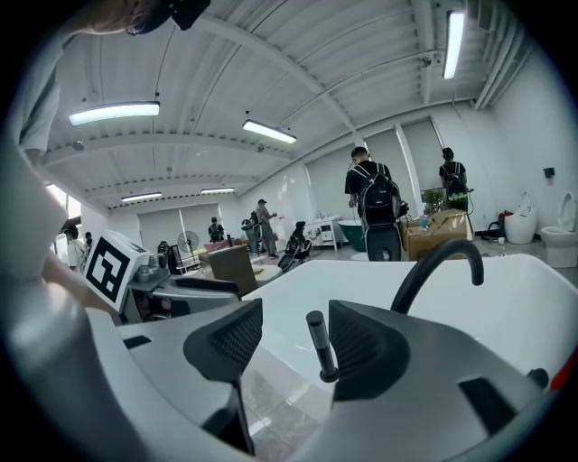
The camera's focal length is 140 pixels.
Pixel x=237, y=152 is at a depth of 3.60 m.
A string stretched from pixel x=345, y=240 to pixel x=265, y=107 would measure 4.04 m.
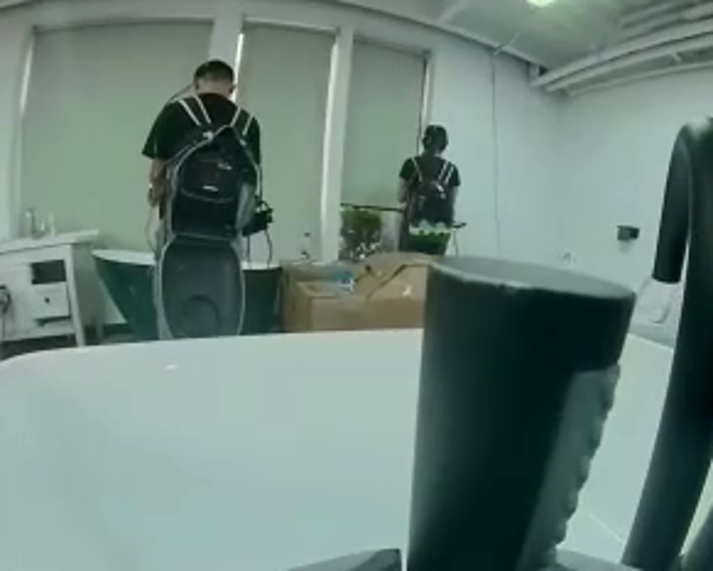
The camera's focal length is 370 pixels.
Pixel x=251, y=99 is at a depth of 3.73 m.
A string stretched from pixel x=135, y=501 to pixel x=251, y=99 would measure 3.95 m.
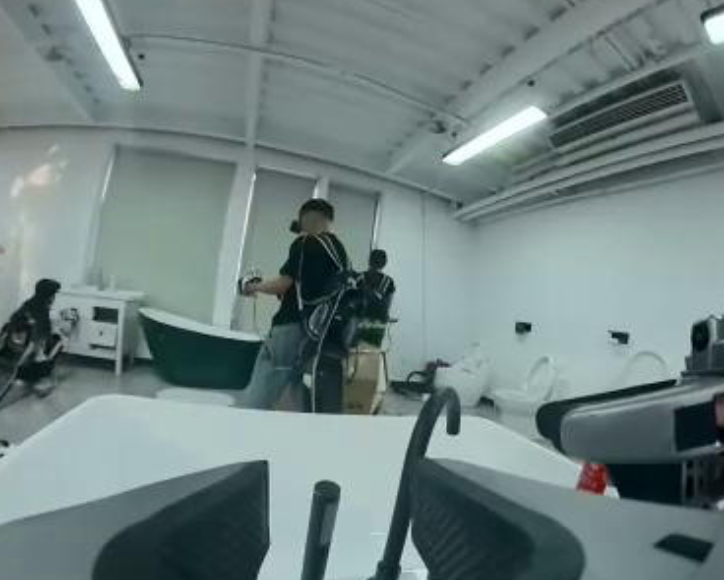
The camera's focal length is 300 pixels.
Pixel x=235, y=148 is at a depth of 3.92 m.
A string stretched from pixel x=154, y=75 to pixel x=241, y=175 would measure 1.72 m.
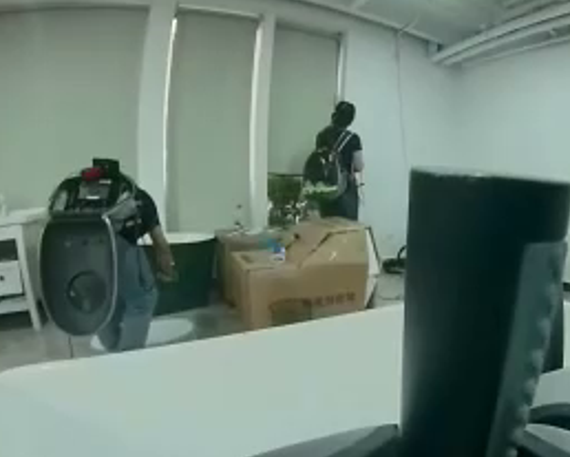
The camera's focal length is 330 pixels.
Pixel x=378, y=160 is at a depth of 4.42 m.
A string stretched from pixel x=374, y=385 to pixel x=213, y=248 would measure 2.69 m.
